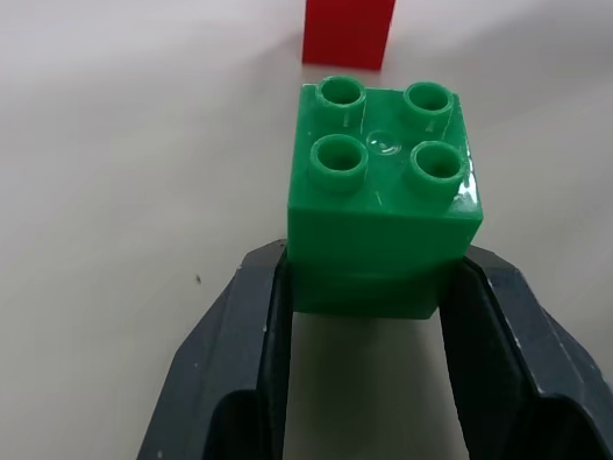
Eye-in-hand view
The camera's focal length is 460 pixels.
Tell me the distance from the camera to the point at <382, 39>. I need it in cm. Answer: About 16.8 centimeters
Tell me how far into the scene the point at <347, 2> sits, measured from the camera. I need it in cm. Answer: About 16.0 centimeters
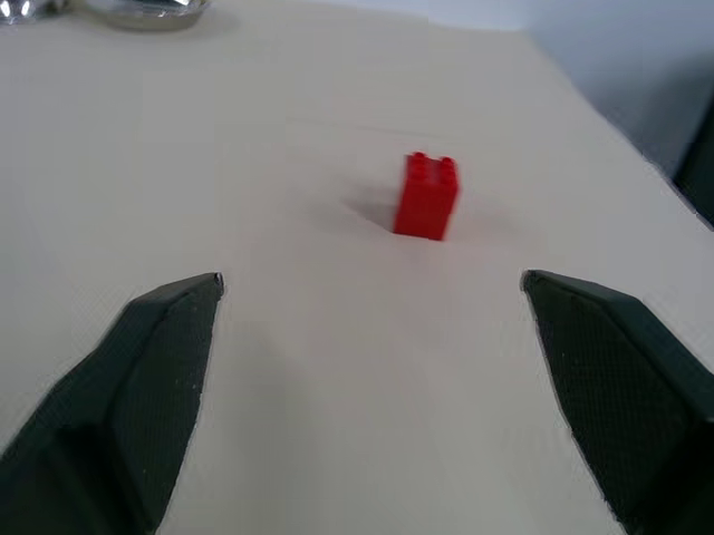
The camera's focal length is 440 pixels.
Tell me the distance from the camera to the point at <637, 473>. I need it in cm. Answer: About 6.6 centimeters
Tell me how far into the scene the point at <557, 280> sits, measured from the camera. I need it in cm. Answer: About 9.0 centimeters
